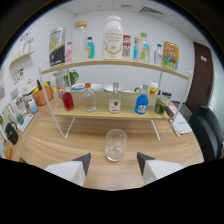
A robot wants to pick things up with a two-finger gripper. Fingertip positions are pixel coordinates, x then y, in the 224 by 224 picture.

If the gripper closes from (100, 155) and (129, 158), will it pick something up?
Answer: No

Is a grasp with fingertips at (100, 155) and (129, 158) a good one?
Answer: No

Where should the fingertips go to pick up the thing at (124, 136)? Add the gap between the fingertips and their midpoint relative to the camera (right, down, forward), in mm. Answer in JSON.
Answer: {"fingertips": [[103, 141], [129, 143]], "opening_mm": 82, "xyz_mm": [13, 94, 260]}

